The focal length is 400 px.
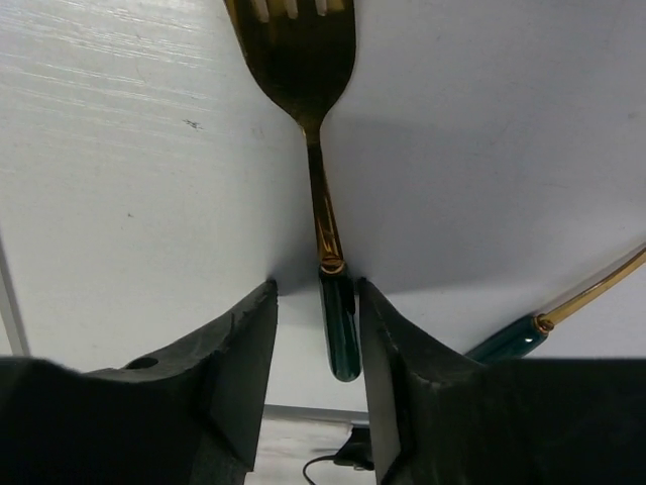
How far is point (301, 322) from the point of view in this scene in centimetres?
16.9

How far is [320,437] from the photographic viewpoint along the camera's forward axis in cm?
27.8

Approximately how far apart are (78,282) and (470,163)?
5.66 inches

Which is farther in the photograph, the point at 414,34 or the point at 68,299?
the point at 68,299

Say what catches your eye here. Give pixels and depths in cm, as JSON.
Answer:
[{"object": "bench", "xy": [122, 152], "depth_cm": 10.2}, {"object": "gold fork", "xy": [320, 193], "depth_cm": 11.0}]

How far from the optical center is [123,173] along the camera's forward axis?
10.8 cm

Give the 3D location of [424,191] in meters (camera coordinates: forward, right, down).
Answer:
(0.112, 0.026, -0.014)

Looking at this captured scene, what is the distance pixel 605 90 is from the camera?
88 millimetres

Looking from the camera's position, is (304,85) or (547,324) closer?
(304,85)

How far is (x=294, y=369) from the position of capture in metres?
0.207

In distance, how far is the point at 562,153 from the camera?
0.101 meters

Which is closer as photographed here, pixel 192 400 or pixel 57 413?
pixel 57 413

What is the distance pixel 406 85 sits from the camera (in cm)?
8.8

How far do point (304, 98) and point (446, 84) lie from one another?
3.2 centimetres

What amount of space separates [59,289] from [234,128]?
10.9cm

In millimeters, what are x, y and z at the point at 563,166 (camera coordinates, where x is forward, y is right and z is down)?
(105, 62, -20)

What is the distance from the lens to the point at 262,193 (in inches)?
4.45
